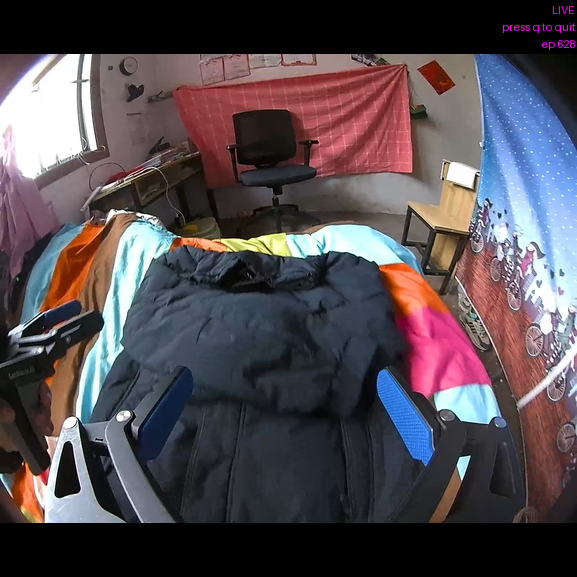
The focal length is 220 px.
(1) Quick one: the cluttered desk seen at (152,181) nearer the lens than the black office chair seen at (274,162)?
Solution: yes
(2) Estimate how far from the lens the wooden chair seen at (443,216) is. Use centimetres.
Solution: 87.4cm
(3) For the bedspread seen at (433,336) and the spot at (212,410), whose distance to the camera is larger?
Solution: the bedspread seen at (433,336)
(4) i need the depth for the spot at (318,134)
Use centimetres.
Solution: 136.9cm
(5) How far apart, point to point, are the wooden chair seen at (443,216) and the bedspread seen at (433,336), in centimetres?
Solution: 93.1cm
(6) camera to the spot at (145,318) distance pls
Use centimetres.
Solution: 33.1cm
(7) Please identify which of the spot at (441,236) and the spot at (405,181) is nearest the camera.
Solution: the spot at (441,236)
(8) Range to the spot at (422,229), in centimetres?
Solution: 162.3cm
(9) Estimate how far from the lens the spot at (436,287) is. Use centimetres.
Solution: 107.3cm
